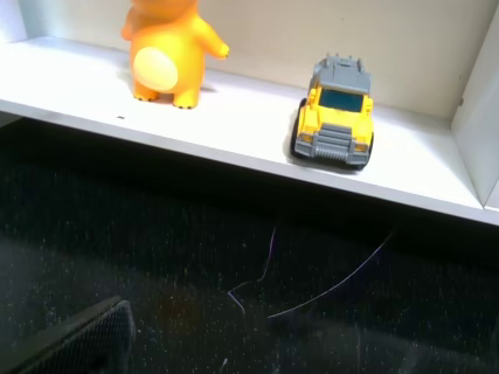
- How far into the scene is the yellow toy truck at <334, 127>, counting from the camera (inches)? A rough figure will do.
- 11 in
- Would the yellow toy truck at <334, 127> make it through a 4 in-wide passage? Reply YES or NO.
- YES
